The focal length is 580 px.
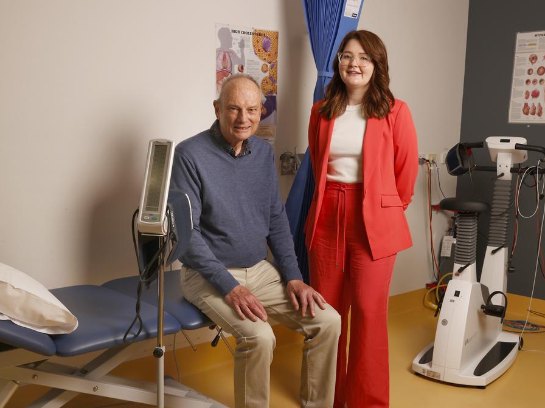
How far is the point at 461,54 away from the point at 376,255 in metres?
2.46

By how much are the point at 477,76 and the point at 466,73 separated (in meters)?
0.09

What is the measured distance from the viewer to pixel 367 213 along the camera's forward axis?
7.61ft

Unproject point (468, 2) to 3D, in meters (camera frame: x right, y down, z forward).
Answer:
(1.40, -1.45, 4.21)

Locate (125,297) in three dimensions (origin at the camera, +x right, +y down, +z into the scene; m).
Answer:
(-0.56, 0.36, 2.17)

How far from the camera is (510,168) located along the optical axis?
320cm

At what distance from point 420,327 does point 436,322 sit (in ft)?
0.70

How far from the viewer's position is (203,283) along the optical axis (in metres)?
2.12

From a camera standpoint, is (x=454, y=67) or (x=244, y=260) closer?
(x=244, y=260)

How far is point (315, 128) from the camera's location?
2526 mm

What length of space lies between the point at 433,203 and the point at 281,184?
1457 mm

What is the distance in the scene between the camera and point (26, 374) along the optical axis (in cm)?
178

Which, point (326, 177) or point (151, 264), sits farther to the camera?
point (326, 177)

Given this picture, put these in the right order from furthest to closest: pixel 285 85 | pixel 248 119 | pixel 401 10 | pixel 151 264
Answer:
pixel 401 10 > pixel 285 85 > pixel 248 119 > pixel 151 264

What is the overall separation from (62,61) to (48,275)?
88cm

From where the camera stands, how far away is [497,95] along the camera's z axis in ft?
13.5

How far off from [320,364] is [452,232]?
2271 mm

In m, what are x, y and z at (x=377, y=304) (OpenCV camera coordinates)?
(0.43, 0.42, 2.40)

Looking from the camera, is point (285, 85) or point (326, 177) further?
point (285, 85)

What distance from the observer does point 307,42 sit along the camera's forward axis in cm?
316

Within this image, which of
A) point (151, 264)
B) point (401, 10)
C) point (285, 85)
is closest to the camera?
point (151, 264)

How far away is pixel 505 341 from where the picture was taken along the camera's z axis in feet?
10.8

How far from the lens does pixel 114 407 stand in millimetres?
2457
